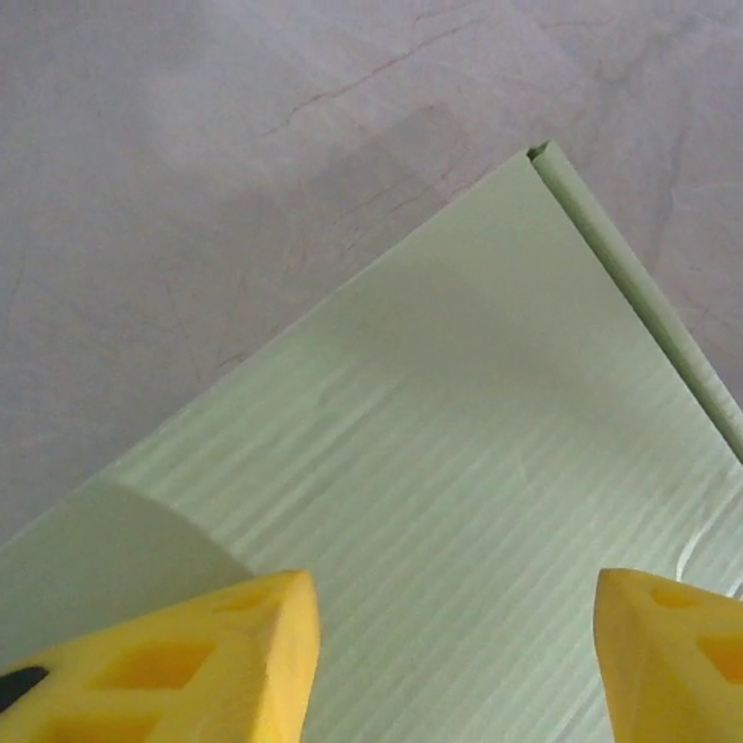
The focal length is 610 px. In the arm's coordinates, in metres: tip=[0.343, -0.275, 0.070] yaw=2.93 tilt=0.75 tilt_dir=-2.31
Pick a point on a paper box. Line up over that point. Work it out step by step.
Paper box: at (493, 424)
Spot straight below the gripper: (428, 593)
Offset right in the image ≈ 0.011 m
Offset up in the image ≈ 0.028 m
Image right, in the arm's axes = (cos(yaw), sin(yaw)) = (cos(2.93), sin(2.93)) = (-0.978, 0.210)
Image up, in the arm's axes = (-sin(yaw), cos(yaw)) = (-0.210, -0.978)
Move = offset right × image right + offset up × image up = 0.011 × (-0.978, 0.210) + 0.028 × (-0.210, -0.978) = (-0.017, -0.025) m
New position = tip + move = (0.343, -0.275) + (-0.017, -0.025) = (0.326, -0.300) m
Distance to move = √((-0.017)² + (-0.025)²) = 0.030 m
Lined up to begin with (within 0.02 m)? 0.030 ≥ 0.02, so no
